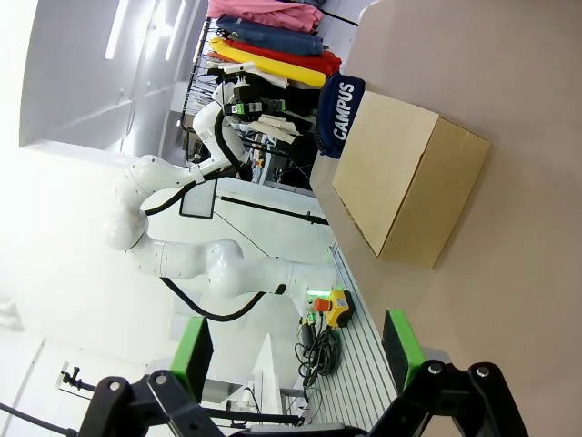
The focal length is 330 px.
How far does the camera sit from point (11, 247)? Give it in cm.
Point (11, 247) sits about 183 cm away.
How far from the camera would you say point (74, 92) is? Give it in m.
I'd estimate 2.27 m.
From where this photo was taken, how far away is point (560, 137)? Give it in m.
Roughly 0.23 m.
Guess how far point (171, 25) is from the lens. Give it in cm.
I'd say 423 cm.
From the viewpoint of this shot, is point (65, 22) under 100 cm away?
no
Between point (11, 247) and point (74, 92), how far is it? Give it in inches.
Approximately 56 in.
